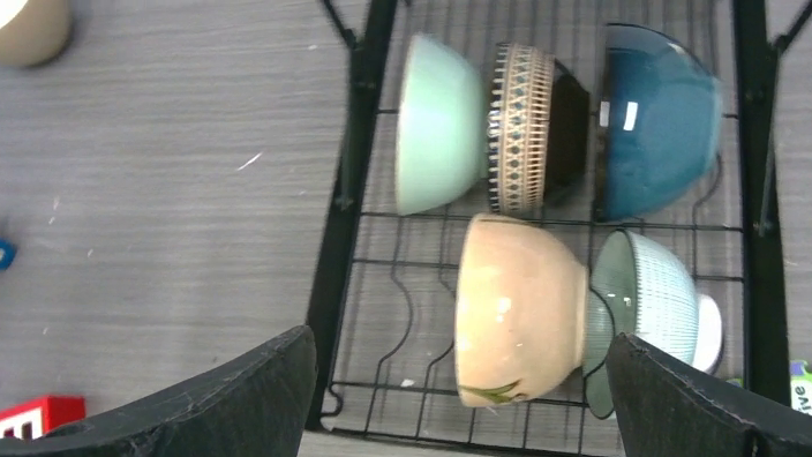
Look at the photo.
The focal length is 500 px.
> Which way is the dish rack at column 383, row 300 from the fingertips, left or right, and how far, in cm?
Left by 6.3 centimetres
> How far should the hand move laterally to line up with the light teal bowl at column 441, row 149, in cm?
Left by 1.4 centimetres
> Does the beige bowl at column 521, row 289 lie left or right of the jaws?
Right
